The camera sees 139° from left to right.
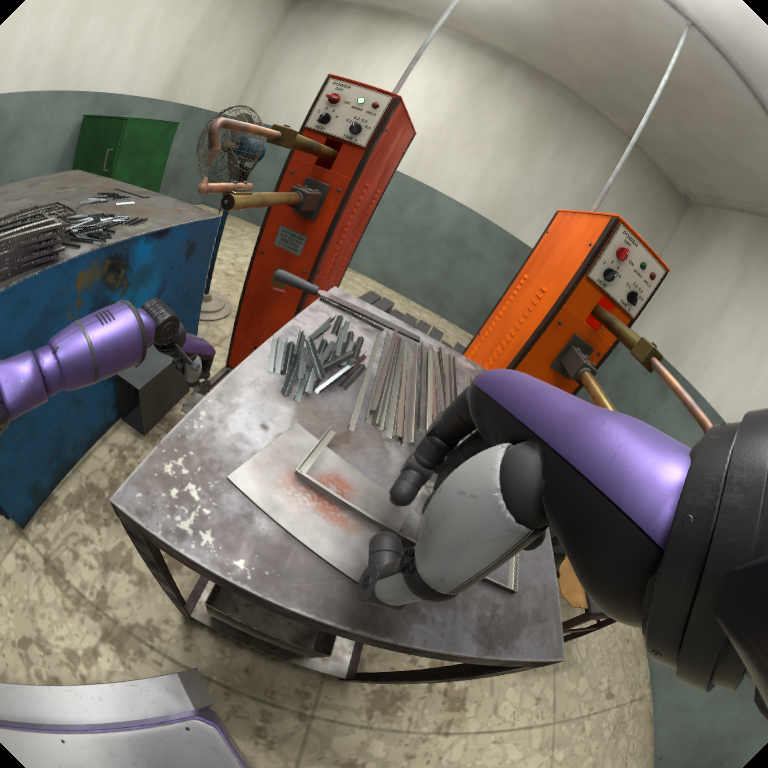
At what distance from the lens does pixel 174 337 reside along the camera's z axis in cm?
63.1

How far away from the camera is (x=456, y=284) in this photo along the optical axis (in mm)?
3088

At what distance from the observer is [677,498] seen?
55 mm

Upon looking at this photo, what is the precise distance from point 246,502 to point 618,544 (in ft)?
0.892

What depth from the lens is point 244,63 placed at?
186.1cm

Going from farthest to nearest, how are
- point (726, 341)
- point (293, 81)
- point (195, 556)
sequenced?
point (293, 81), point (726, 341), point (195, 556)

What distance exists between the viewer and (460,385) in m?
0.612

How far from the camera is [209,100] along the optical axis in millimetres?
1917

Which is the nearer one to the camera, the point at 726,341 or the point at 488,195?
the point at 726,341

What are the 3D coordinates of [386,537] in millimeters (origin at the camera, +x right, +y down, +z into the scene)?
(2, 118, 225)

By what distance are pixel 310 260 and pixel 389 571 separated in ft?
3.341

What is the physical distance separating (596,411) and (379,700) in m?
1.033

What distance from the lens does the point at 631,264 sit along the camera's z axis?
0.657 m

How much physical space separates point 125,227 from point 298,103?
9.792ft

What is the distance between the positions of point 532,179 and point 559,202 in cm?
35.1

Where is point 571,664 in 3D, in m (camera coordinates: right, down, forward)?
(0.835, 1.250, 0.832)

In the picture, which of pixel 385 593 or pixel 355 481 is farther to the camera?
pixel 355 481

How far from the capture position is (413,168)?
100.29 inches

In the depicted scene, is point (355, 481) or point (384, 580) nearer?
point (384, 580)

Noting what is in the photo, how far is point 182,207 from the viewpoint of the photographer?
878 mm

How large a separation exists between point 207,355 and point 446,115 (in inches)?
119.23

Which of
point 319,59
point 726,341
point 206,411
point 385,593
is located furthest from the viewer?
point 319,59

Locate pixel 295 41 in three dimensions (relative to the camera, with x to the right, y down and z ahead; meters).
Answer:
(-0.944, -3.652, 1.840)
